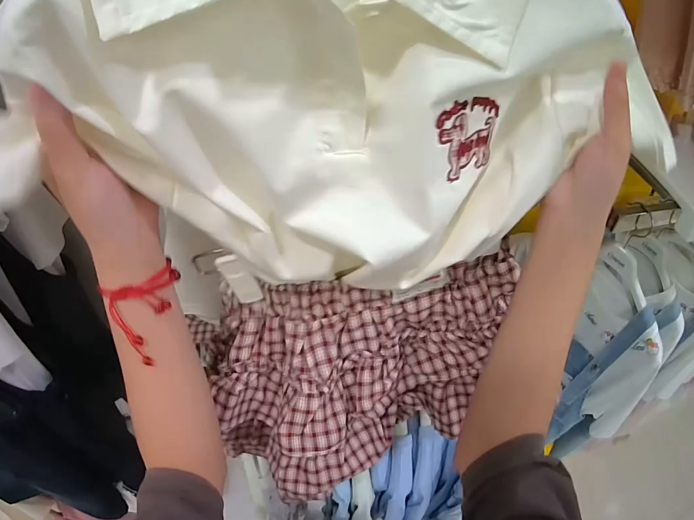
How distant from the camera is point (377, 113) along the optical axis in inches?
8.30

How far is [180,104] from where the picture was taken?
0.534 ft

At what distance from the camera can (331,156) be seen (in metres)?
0.22

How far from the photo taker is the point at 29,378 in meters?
0.36

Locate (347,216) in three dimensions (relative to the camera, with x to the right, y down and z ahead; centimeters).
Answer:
(0.0, -2.4, 22.8)

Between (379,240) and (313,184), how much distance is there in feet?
0.16

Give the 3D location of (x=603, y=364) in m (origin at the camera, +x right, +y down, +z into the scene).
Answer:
(0.461, 0.175, 0.605)

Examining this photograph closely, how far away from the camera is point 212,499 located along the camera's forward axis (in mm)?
266

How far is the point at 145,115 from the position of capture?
0.16 m

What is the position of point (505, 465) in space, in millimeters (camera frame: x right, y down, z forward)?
(131, 158, 277)

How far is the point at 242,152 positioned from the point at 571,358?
693 mm

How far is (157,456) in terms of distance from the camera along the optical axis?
10.15 inches

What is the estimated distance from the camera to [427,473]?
0.58m

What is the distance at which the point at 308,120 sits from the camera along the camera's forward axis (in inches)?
7.92

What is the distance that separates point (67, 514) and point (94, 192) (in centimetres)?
101.3
